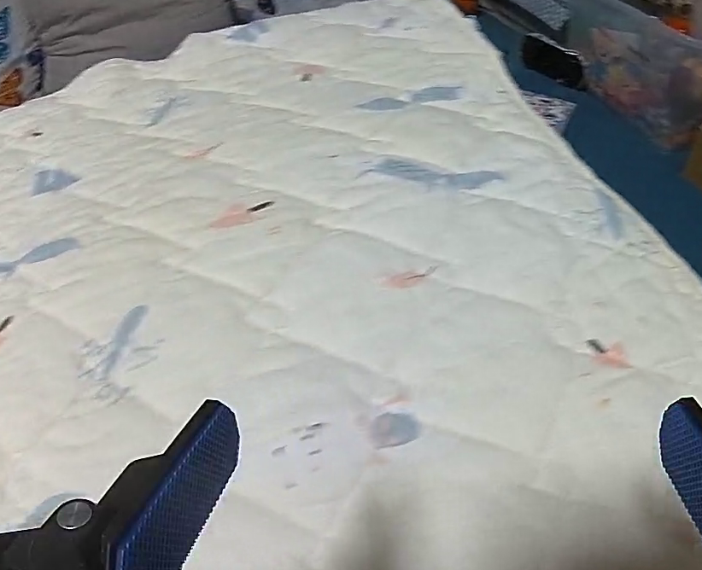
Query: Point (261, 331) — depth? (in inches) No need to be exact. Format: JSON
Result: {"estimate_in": 10}
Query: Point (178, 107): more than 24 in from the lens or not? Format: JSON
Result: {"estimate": false}
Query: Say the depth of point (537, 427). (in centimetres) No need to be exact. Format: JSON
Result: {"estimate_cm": 21}
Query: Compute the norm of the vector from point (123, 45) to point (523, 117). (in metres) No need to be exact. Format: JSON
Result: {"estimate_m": 1.31}
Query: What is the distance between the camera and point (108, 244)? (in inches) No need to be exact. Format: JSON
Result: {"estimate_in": 12}
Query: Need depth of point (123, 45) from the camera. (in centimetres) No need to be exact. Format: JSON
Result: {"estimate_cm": 127}
